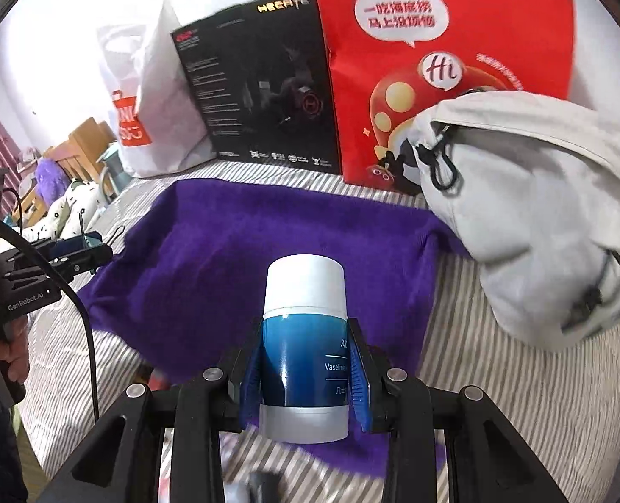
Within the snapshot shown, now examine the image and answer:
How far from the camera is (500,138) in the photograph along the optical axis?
4.47 inches

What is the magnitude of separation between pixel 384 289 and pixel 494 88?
20.1 cm

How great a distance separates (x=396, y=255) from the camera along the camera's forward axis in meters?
0.23

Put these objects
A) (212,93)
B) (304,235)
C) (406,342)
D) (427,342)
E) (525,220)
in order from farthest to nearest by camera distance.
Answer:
(212,93) > (304,235) > (427,342) > (406,342) > (525,220)

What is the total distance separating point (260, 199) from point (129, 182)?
0.41 meters

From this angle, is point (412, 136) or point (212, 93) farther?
point (212, 93)

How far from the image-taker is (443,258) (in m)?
0.23

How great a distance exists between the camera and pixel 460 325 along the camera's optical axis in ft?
0.62

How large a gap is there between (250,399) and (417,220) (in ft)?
0.64

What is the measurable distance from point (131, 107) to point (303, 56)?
0.829 ft

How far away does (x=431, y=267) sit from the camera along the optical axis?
18.8 cm

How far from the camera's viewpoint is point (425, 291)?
0.584 ft

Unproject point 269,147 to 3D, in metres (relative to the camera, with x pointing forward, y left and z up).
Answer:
(0.334, 0.054, 0.142)

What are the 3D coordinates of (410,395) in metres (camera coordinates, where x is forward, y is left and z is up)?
(0.064, -0.030, -0.042)

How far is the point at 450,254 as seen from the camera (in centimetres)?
23.0

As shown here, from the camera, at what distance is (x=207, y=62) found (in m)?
0.25

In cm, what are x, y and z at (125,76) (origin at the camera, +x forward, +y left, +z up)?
(24.1, 26.4, 25.7)

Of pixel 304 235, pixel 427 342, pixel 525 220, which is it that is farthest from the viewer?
pixel 304 235

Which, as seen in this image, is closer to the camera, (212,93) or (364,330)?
(364,330)

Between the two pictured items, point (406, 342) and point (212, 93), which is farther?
point (212, 93)

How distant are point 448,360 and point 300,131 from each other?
288 millimetres

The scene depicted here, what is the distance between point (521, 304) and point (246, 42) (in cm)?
35.1

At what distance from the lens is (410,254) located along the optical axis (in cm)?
22.1
